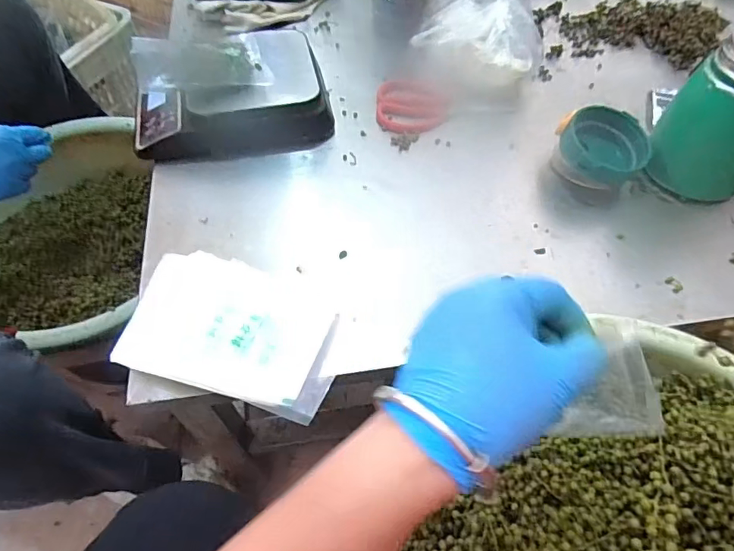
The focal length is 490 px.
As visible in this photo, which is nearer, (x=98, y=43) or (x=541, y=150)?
(x=541, y=150)

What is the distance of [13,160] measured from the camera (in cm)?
54.7

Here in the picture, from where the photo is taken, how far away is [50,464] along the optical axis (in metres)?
0.47

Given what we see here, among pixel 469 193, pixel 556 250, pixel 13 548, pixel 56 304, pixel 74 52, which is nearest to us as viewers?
pixel 556 250

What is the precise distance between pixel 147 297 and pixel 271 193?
170 millimetres

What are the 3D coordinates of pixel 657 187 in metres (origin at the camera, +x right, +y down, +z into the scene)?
(0.312, -0.095, 0.530)

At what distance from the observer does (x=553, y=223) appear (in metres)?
0.51

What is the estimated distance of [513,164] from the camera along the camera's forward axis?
1.830ft

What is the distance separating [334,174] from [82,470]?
0.40m

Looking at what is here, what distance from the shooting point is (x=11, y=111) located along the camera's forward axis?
27.89 inches

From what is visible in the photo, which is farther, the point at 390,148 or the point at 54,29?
the point at 54,29

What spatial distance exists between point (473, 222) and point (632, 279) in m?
0.16

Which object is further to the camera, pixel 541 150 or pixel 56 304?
pixel 56 304

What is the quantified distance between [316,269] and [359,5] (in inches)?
18.75

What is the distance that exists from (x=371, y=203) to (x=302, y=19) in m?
0.36

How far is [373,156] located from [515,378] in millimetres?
397

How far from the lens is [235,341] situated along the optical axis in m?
0.41

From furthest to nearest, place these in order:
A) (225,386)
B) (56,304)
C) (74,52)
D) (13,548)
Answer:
(74,52) > (13,548) > (56,304) > (225,386)

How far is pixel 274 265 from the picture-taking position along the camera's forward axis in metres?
0.47

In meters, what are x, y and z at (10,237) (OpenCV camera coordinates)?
(-0.499, -0.052, 0.691)

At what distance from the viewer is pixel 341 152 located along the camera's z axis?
1.864 feet

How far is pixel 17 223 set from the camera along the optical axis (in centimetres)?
71.9

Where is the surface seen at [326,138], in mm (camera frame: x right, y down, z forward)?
(-48, -160, 579)
